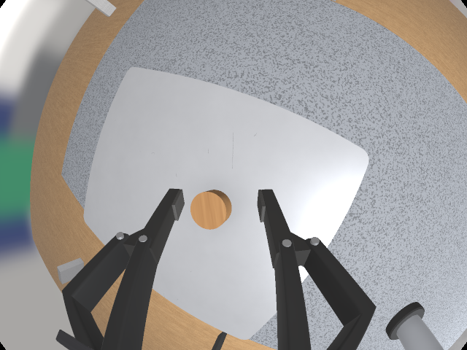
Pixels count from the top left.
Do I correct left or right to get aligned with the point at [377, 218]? Right.
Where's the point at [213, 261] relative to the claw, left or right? Hmm, left.
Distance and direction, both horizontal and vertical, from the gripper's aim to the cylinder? 16 millimeters left and 54 millimeters down to line up with the cylinder.
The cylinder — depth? Maybe 207 millimeters.
